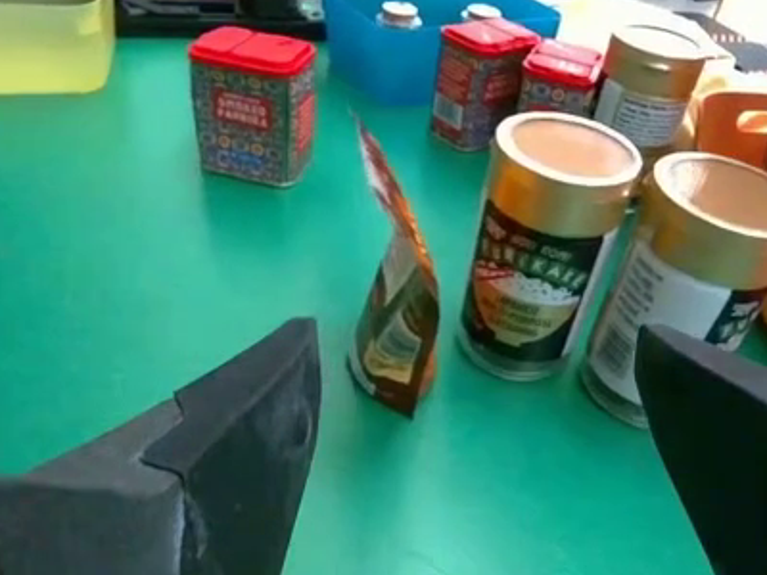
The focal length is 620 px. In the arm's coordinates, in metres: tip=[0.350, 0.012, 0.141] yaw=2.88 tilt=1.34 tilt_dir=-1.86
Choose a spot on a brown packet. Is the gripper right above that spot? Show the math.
Brown packet: pixel (399, 322)
Spot straight below the gripper: below the image
Gap right in the image ≈ -0.013 m
Gap up in the image ≈ 0.097 m
Image right, in the arm's axes = (cos(yaw), sin(yaw)) = (cos(2.88), sin(2.88)) = (-0.966, 0.259)
Image up, in the arm's axes = (-sin(yaw), cos(yaw)) = (-0.259, -0.966)
Move = gap right × image right + gap up × image up = -0.013 × (-0.966, 0.259) + 0.097 × (-0.259, -0.966) = (-0.013, -0.097) m
Target = tip + move = (0.350, 0.012) + (-0.013, -0.097) = (0.337, -0.085) m
Distance to move = √((-0.013)² + (-0.097)²) = 0.098 m
Lined up (within 0.02 m)? 0.098 ≥ 0.02, so no
